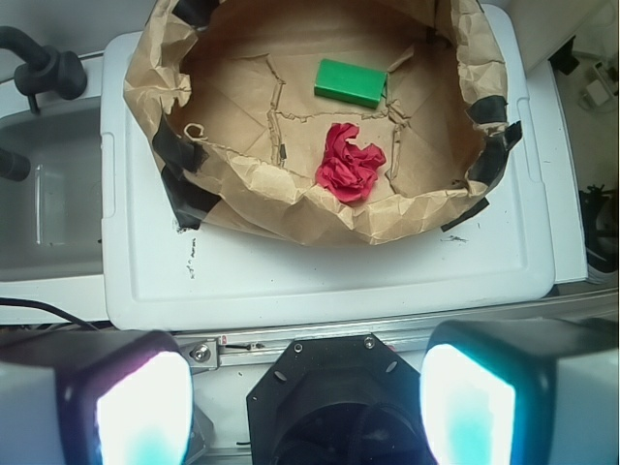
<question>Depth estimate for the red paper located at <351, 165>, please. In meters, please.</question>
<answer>~0.268 m</answer>
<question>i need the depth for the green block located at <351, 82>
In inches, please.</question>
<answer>~11.2 in</answer>
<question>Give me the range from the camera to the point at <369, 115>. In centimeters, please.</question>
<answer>~29.5 cm</answer>
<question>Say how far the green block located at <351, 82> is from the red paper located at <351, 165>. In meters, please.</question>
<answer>~0.081 m</answer>
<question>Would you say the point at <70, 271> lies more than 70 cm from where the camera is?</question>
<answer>No</answer>
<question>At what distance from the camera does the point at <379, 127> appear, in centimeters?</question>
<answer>~29.4 cm</answer>
